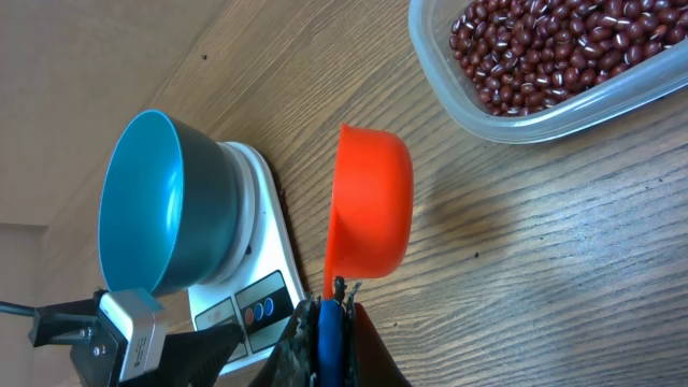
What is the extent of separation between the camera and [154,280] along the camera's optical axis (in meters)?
0.331

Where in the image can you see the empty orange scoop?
(370, 204)

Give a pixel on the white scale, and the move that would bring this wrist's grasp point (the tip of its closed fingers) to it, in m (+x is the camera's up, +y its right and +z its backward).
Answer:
(269, 215), offset (0.014, -0.064, -0.218)

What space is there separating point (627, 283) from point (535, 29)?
134 millimetres

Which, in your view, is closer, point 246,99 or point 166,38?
point 246,99

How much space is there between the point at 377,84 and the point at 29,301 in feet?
3.404

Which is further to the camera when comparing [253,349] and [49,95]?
[49,95]

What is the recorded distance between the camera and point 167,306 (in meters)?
0.448

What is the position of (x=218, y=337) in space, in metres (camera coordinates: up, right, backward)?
(-0.120, -0.101, -0.287)

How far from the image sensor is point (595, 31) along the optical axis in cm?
15.2

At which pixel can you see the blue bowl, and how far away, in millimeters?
(141, 204), 368 millimeters

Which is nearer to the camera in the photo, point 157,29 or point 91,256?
point 157,29

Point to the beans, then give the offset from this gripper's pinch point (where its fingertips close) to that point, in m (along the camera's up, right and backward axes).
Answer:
(548, 43), offset (0.106, 0.100, -0.072)

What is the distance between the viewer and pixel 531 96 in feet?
0.557

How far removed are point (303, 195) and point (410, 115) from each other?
0.394 feet

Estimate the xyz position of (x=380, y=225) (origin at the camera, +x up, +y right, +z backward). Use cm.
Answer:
(-1.1, 1.3, -11.9)

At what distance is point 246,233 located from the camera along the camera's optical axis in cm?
30.9

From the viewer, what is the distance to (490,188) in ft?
0.718

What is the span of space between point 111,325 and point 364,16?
11.72 inches

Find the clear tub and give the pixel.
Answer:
[505,122]

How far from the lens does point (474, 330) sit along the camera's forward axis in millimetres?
213

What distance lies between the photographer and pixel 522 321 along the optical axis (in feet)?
0.650
